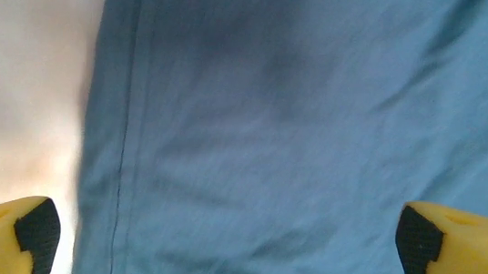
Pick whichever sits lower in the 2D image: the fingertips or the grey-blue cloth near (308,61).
The fingertips
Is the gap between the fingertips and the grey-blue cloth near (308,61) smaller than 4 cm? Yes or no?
No
